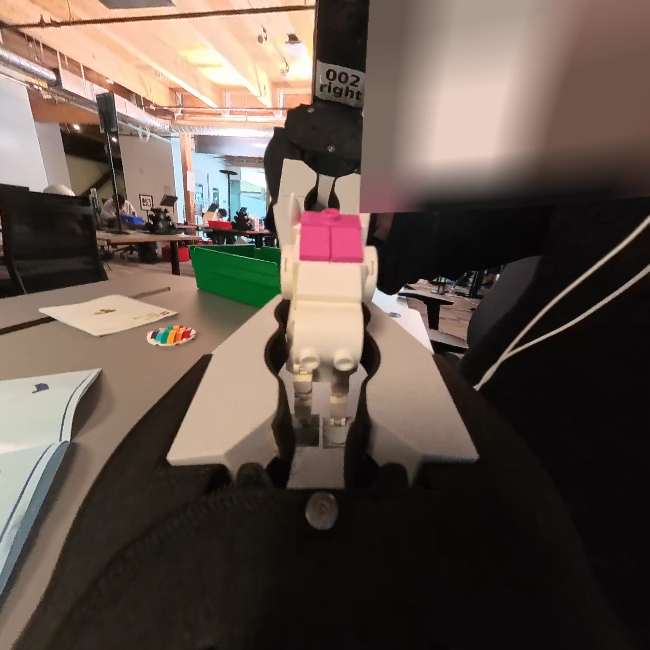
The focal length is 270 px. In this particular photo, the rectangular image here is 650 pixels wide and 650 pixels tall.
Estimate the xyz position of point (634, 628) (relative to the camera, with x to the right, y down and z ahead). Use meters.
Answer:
(0.126, 0.124, 0.112)

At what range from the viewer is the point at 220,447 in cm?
6.4

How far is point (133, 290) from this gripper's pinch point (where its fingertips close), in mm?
628

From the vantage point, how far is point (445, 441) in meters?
0.07

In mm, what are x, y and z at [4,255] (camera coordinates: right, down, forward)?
(-1745, -377, 1484)

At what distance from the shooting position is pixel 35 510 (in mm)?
160

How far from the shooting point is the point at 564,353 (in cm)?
14.8

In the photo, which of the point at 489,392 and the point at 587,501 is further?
the point at 489,392

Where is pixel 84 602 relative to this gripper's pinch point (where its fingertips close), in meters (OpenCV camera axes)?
(-0.037, 0.057, -0.111)

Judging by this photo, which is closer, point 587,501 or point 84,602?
point 84,602

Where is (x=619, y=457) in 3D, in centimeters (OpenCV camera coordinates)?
(13.1, 5.9, 12.1)

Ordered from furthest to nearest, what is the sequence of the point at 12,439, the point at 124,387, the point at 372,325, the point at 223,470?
1. the point at 124,387
2. the point at 12,439
3. the point at 372,325
4. the point at 223,470

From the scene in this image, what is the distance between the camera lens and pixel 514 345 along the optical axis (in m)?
0.26

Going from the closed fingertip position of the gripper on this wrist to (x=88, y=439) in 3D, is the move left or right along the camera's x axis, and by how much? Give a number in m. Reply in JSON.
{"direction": "left", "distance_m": 0.187}

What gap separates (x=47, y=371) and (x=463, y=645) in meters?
0.41

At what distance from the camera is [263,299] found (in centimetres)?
55.1

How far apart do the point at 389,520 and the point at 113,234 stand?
3.37m

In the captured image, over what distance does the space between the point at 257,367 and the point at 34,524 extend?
0.19 m

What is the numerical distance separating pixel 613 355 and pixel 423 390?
0.390 feet

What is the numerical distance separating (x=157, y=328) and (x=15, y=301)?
0.964 ft

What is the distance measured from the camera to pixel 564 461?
0.459 feet

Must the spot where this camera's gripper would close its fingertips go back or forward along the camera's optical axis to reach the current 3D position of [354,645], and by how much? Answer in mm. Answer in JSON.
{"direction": "back", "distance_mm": 115}

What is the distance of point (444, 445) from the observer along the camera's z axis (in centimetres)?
6.6

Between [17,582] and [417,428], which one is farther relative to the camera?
[17,582]

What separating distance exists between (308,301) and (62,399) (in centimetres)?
26.8

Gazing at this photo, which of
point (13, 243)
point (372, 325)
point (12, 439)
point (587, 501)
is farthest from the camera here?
point (13, 243)

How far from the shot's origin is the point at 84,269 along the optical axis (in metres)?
1.84
